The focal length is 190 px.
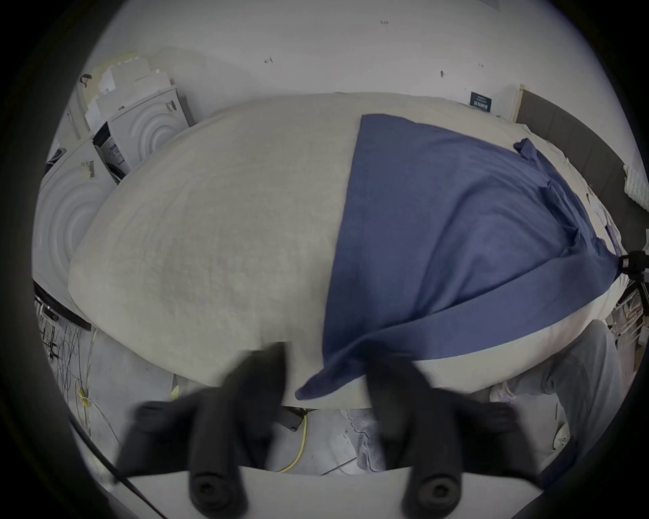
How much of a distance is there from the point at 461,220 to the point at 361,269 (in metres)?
0.129

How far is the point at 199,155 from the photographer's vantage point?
35.1 centimetres

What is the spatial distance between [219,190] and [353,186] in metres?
0.182

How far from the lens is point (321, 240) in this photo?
171mm

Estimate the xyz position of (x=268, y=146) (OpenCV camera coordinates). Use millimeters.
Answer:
(-104, -207, 300)

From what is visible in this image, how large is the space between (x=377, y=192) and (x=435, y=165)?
0.421 feet

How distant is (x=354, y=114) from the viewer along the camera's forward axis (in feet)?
1.270

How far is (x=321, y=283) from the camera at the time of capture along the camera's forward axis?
151 millimetres

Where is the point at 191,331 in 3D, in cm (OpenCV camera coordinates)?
(-11.6, 6.2, 13.2)

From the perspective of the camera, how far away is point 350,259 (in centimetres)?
16.1

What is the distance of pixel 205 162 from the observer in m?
0.312

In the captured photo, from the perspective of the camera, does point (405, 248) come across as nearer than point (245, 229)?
Yes

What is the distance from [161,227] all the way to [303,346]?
26.0cm

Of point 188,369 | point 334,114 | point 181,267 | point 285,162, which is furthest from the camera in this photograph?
point 334,114

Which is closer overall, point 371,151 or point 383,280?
point 383,280

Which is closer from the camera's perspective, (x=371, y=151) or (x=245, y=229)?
(x=245, y=229)

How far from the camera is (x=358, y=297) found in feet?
0.472

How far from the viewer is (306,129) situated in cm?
33.4

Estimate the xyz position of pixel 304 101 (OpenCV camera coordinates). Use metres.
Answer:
(-0.080, -0.619, 0.575)

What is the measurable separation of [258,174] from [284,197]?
7.9 centimetres

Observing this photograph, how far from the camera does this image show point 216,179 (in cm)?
25.6

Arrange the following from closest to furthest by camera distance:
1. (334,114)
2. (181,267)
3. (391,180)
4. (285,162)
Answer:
(181,267), (391,180), (285,162), (334,114)

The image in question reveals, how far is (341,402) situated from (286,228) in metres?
0.160
